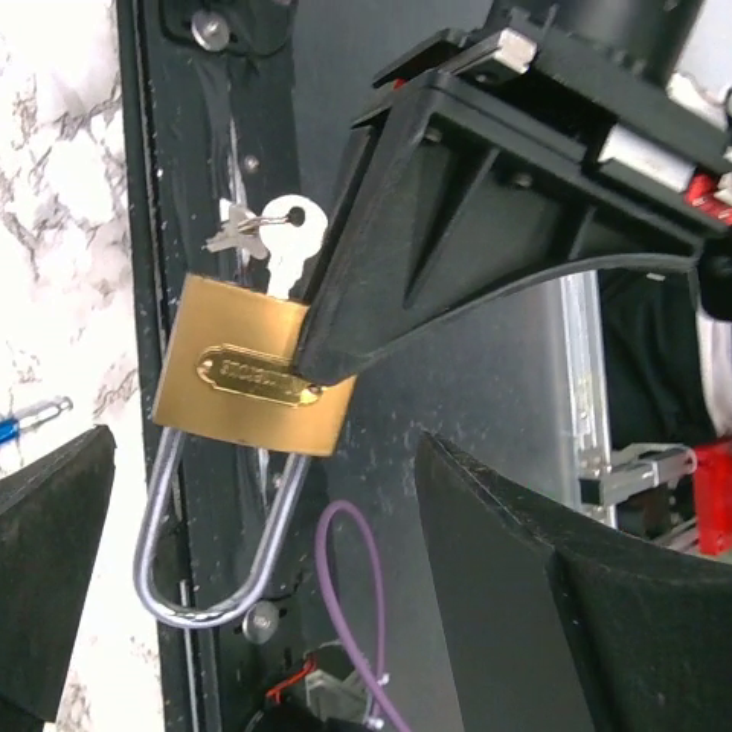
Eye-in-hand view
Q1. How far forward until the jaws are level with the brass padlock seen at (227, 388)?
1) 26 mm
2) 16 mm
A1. 1

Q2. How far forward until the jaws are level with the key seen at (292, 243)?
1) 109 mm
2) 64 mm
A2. 2

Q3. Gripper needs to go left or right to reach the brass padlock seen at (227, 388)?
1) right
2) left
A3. 2

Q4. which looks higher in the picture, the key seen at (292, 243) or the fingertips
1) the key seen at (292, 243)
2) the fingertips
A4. 1

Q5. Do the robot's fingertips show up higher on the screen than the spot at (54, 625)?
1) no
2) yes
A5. 2

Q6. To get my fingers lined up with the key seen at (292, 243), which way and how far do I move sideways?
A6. Right by 7 mm

